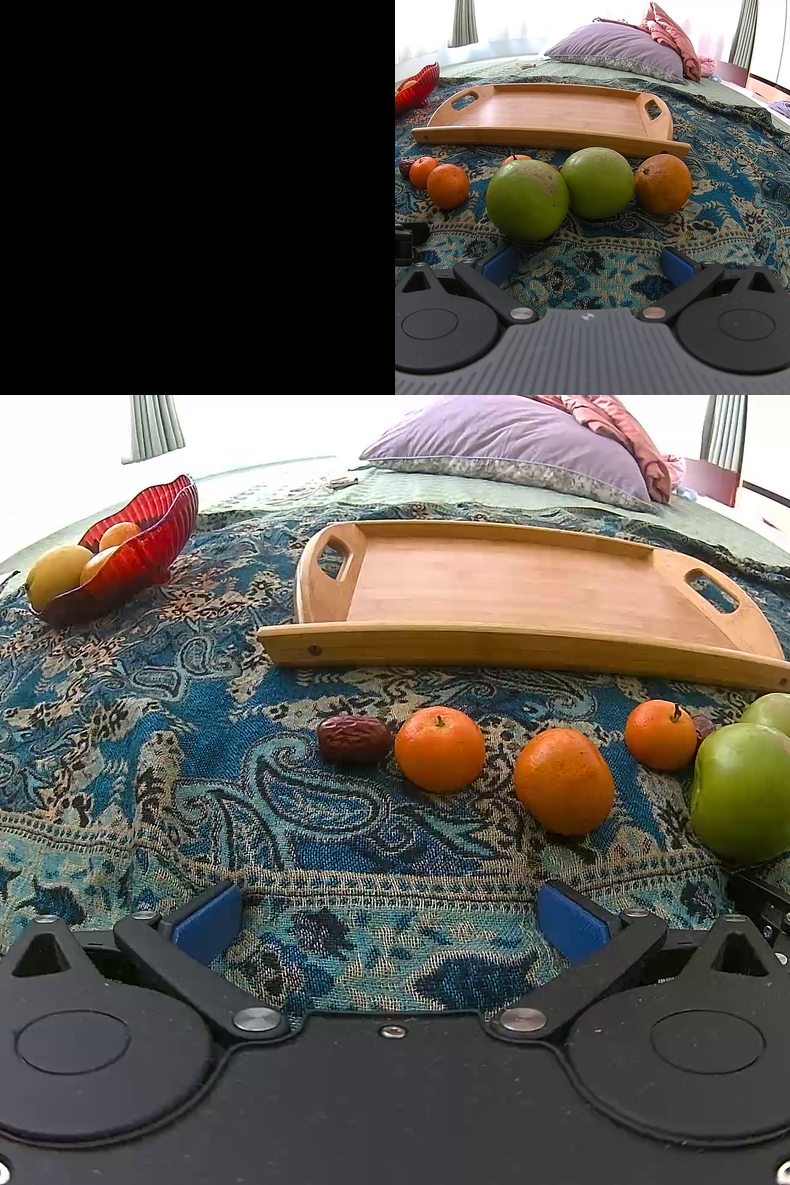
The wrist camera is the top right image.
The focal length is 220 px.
Which of pixel [431, 190] and the bare wooden tray at [561, 112] is the camera farther from? -> Of pixel [431, 190] and the bare wooden tray at [561, 112], the one farther from the camera is the bare wooden tray at [561, 112].
Which is closer to where the photo was taken from, pixel [695, 215] or pixel [723, 106]? -> Depth-wise, of pixel [695, 215] and pixel [723, 106], the nearer is pixel [695, 215].
Straight-line distance, the bare wooden tray at [561, 112] to pixel [599, 275]? [cm] -> The segment joining the bare wooden tray at [561, 112] and pixel [599, 275] has a length of 27.5 cm.
If I'm looking through this camera, how far away is pixel [542, 176]? [cm] -> From where the picture was taken, pixel [542, 176] is about 13.8 cm away.
How far are pixel [542, 176] and pixel [764, 277] from each other? [cm] -> The 3D distance between pixel [542, 176] and pixel [764, 277] comes to 12.9 cm.
Pixel [764, 277] or pixel [599, 275], farther from camera? -> Of pixel [764, 277] and pixel [599, 275], the more remote from the camera is pixel [599, 275].
how far is it pixel [431, 190] to pixel [695, 215]
[cm] -> Between pixel [431, 190] and pixel [695, 215], the distance is 23.1 cm.
Guess how far pixel [626, 236] is from the lens. [cm] -> The z-distance from the camera to pixel [626, 236] is 16.0 cm.
